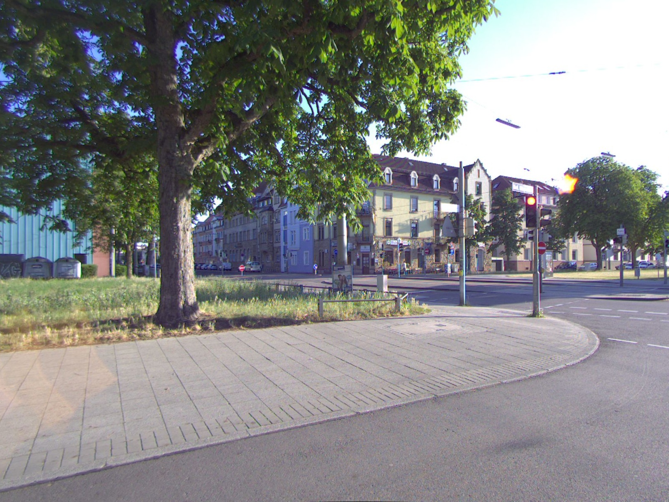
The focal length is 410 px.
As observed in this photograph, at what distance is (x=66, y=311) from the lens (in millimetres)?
8994

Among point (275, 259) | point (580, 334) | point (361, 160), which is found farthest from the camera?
point (275, 259)

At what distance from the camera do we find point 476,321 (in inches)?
340

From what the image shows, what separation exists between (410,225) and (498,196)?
13728 mm

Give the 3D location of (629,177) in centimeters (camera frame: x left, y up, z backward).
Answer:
(-3983, 962, -5303)

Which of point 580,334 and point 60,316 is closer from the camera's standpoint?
point 580,334

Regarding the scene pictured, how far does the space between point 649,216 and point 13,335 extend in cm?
7149

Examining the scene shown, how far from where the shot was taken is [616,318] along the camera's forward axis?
977 cm

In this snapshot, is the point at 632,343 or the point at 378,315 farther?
the point at 378,315

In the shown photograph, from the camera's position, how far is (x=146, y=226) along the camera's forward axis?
1321 cm

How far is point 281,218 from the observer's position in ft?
252

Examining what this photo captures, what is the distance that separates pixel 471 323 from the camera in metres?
8.43

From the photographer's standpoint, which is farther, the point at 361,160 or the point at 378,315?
the point at 361,160

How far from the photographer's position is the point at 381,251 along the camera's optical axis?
53.6m

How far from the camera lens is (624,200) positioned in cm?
5228

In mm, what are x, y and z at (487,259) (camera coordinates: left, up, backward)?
(-25088, -1407, -65681)

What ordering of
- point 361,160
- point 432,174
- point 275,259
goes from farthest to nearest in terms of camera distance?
1. point 275,259
2. point 432,174
3. point 361,160

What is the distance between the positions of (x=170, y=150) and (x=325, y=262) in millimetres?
55078

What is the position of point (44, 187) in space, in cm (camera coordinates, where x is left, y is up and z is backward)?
(809, 172, -1218)

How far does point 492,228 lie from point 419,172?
1673cm

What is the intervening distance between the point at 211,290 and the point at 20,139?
7.20 meters

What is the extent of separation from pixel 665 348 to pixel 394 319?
15.4 feet

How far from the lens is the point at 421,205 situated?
195 feet
